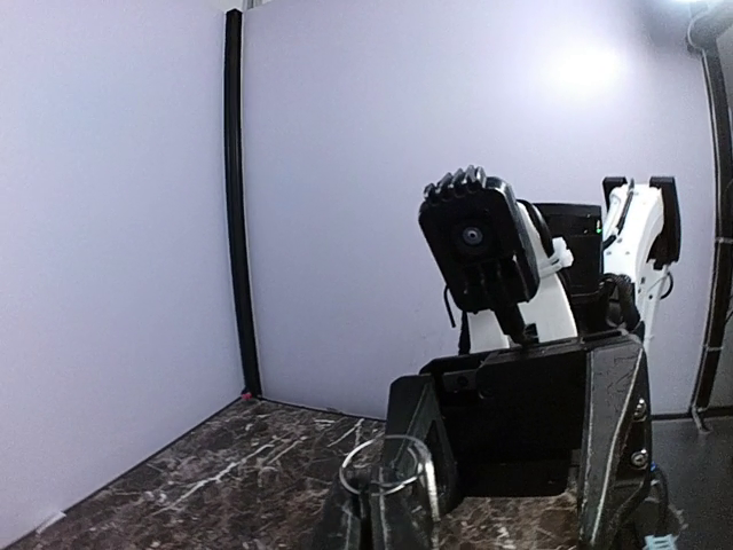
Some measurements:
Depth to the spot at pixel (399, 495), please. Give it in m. 0.077
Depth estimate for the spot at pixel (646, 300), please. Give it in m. 0.390
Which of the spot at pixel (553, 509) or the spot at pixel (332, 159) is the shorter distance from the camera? spot at pixel (553, 509)
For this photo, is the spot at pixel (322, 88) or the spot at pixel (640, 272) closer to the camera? spot at pixel (640, 272)
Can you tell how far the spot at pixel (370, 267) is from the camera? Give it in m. 0.788
